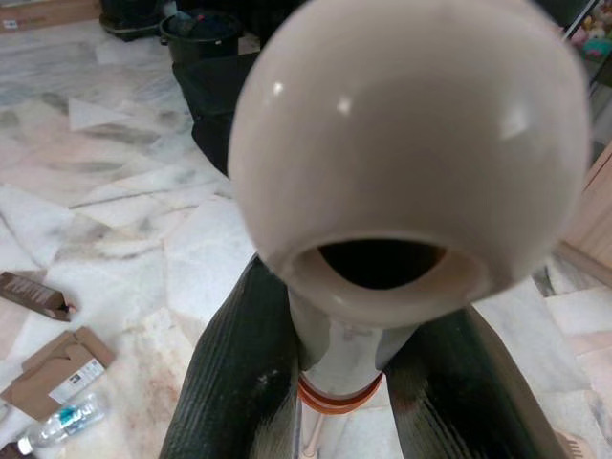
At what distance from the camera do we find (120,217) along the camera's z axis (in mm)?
1056

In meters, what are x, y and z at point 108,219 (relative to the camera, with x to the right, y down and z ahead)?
(-0.545, -0.026, 1.049)

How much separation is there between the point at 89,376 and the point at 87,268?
0.294 metres

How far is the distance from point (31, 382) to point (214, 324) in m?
0.801

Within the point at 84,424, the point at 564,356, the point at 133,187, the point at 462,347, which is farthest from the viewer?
the point at 133,187

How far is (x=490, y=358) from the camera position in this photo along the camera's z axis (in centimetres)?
6.0

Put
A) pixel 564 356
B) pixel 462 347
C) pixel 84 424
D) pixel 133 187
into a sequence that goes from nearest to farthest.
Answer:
pixel 462 347, pixel 84 424, pixel 564 356, pixel 133 187

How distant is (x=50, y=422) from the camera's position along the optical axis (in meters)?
0.698

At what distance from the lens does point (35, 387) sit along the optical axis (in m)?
0.679

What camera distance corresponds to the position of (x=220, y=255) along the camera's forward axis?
984mm

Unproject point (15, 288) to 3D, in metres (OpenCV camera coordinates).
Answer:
(-0.646, 0.131, 0.850)

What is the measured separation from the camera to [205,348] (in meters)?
0.063

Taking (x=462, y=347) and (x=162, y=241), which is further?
(x=162, y=241)

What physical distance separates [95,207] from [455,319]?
119.1 centimetres

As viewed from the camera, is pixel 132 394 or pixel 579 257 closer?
pixel 132 394

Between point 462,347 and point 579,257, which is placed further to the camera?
point 579,257

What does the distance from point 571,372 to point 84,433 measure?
0.988 meters

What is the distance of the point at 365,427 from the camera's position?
0.732m

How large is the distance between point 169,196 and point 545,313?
1.037 meters

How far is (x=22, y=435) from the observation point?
69.1 centimetres

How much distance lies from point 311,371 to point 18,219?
4.058ft

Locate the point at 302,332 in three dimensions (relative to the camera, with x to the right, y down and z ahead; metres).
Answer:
(-0.001, 0.017, 0.064)

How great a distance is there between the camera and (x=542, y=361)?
0.847m
